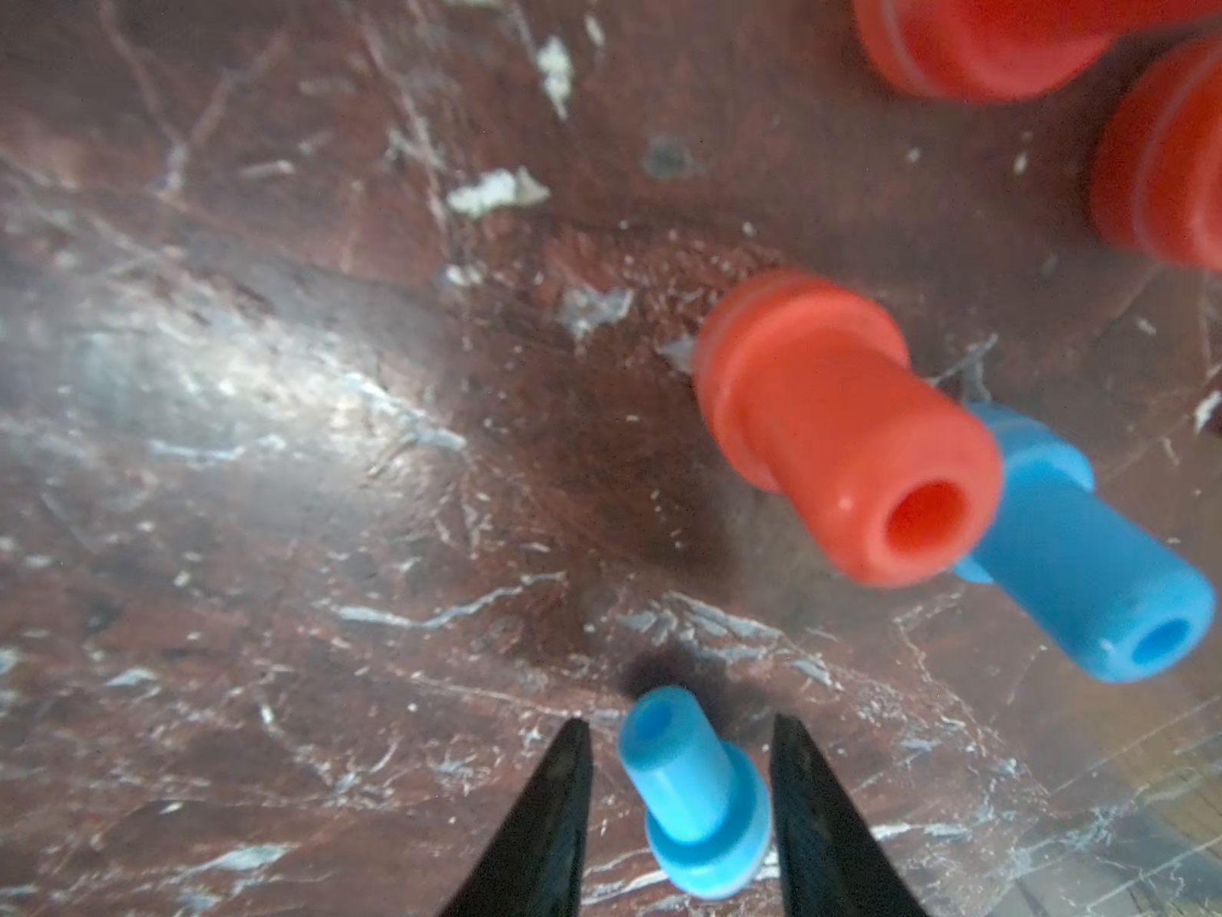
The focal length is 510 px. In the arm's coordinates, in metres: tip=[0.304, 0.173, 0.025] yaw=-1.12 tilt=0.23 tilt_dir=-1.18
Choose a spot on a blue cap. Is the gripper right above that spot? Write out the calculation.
Blue cap: at (699, 785)
Going straight down, the gripper lands at: (682, 739)
Gap right in the picture: about 0.003 m
Gap up in the picture: about -0.008 m
Picture right, in the arm's axes = (cos(yaw), sin(yaw)) = (cos(-1.12), sin(-1.12)) = (0.436, -0.900)
Picture up, in the arm's axes = (-sin(yaw), cos(yaw)) = (0.900, 0.436)
Move = gap right * picture right + gap up * picture up = 0.003 * (0.436, -0.900) + (-0.008) * (0.900, 0.436) = (-0.006, -0.006) m
Target = tip + move = (0.304, 0.173) + (-0.006, -0.006) = (0.298, 0.167) m
Distance to move = sqrt((-0.006)^2 + (-0.006)^2) = 0.008 m
Lined up (within 0.02 m)? 0.008 < 0.02, so yes
